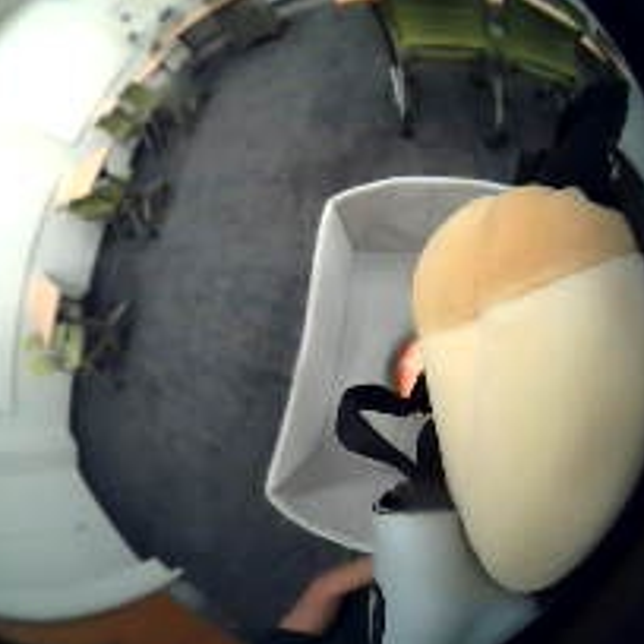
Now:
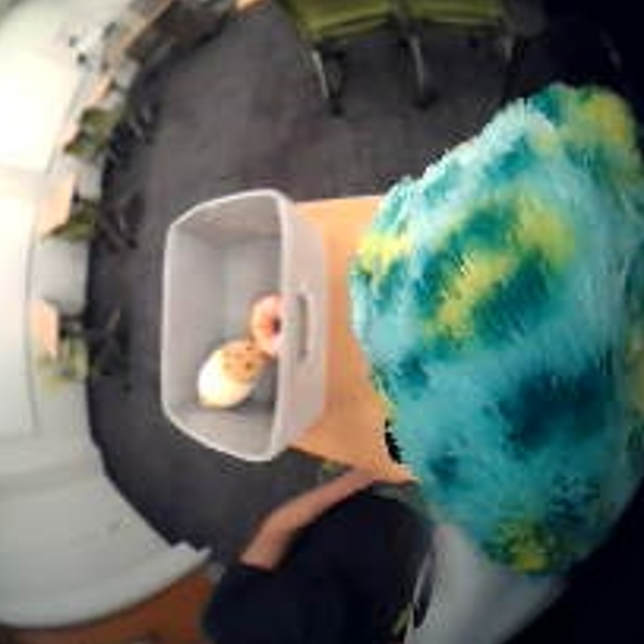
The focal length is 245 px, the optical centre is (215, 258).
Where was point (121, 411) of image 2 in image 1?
[108, 410]
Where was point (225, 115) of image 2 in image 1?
[282, 116]
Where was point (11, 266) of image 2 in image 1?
[18, 233]
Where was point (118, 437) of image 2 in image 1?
[99, 435]
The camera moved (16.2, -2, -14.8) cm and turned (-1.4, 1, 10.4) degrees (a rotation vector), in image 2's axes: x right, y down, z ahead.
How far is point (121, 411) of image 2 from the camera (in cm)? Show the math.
In image 1: (108, 410)
Lens distortion: too large to triangulate
Estimated depth: about 188.5 cm
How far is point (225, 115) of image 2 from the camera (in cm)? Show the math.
In image 1: (282, 116)
Lens distortion: too large to triangulate
Estimated depth: about 158.2 cm
